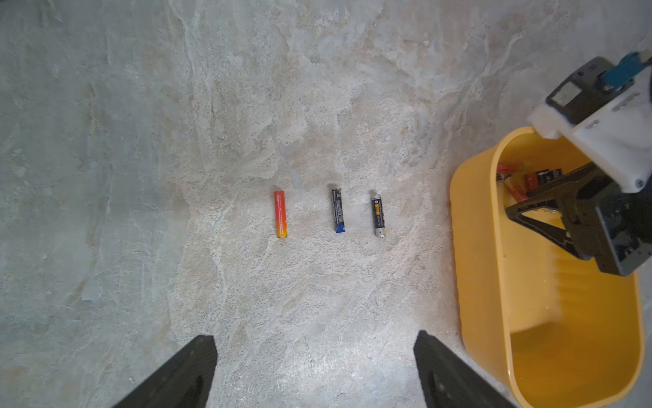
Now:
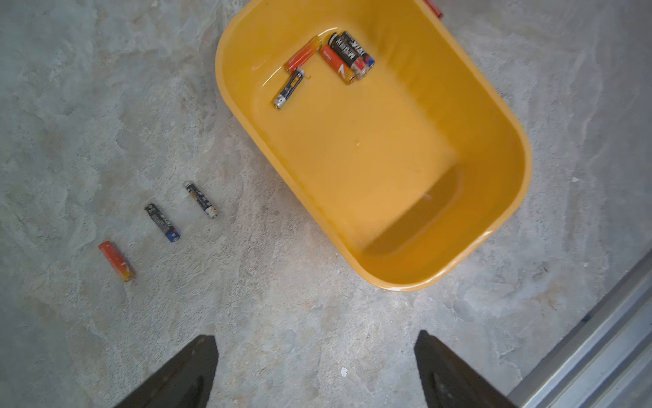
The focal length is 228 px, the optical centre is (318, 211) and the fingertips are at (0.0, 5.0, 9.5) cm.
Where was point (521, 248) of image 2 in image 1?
out of view
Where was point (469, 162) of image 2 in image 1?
[567, 328]
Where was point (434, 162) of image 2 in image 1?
[540, 310]
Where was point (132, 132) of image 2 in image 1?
[354, 118]
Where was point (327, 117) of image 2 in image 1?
[496, 225]
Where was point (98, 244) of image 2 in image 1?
[269, 186]
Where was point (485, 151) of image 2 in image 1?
[592, 333]
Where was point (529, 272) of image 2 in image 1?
out of view
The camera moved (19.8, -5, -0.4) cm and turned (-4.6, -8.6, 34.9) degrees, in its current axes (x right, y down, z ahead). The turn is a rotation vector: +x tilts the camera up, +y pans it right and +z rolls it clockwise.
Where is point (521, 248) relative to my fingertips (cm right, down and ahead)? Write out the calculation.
Same point in image 1: out of view, so can't triangulate
Depth ≈ 23.5 cm
Right of the camera ≈ 21.0 cm
Down from the camera ≈ 3.5 cm
From the fingertips = (right, down, depth) − fingertips = (21.0, 3.5, 23.5) − (0.0, 5.0, 9.5) = (21.0, -1.5, 14.0) cm
Between the fingers? no
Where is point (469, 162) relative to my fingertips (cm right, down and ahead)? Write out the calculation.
Same point in image 1: (567, 328)
Lens distortion: small
With the camera's turn undone = (567, 328) rotated by (4.6, 8.6, -34.9) degrees = (677, 124)
Shift in x = 677 − 469 = 208 px
Pixels from centre = 677 − 318 = 359 px
Depth = (focal length × move right − pixels from centre × move ahead) / shift = (228 × 19.8 − 359 × (-0.4)) / 208 = (4514.4 − (-143.6)) / 208 = 4658 / 208 = 22.4 cm
Right of the camera ≈ 14.8 cm
Down from the camera ≈ -4.5 cm
From the fingertips = (right, down, depth) − fingertips = (14.8, -4.5, 22.4) − (0.0, 5.0, 9.5) = (14.8, -9.5, 12.9) cm
Between the fingers? no
